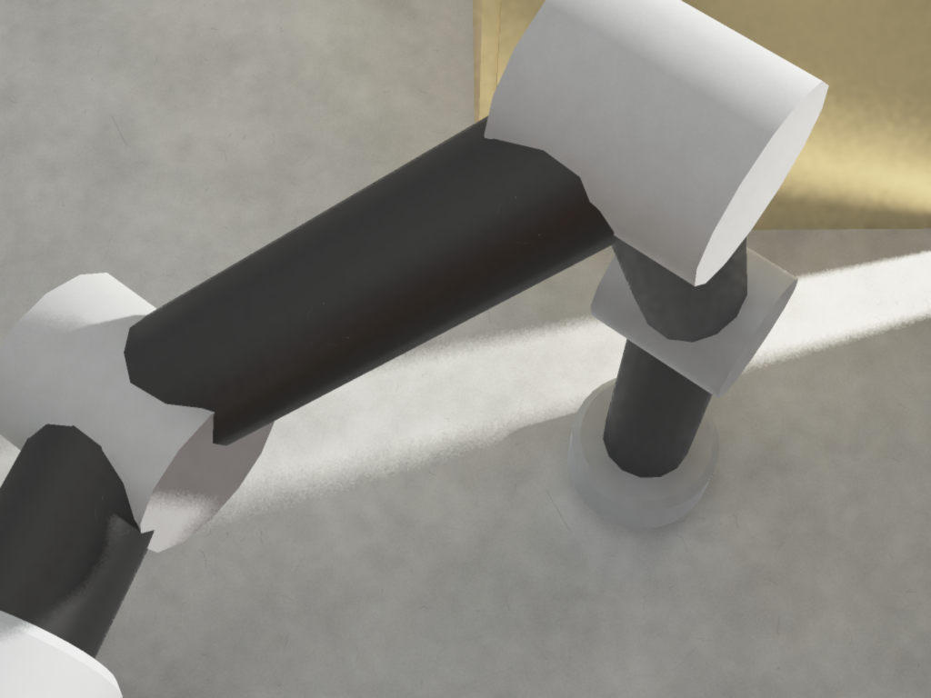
Q1. If you measured from the camera, how much farther would the spot at pixel <832, 194> be than the spot at pixel <658, 428>? I need it in mm.
A1. Depth difference is 124 mm.

Q2. If you measured from the camera, how much farther would the spot at pixel <911, 229> be than the spot at pixel <609, 232>? I need it in mm.
A2. Depth difference is 431 mm.

Q3. If you measured from the camera, how much farther would the spot at pixel <96, 134> be than the spot at pixel <405, 220>? I need it in mm.
A3. Depth difference is 449 mm.

Q4. From where this photo was taken, how far away is the spot at pixel <341, 427>? I need it in mm.
A4. It's about 695 mm away.

Q5. What's the length of the vector from the spot at pixel <658, 428> to the spot at pixel <609, 232>? I need it in mm.
A5. Straight line: 286 mm.

Q6. What is the Euclidean distance between the spot at pixel <96, 134> and the spot at pixel <405, 220>? I need it in mm.
A6. About 498 mm.

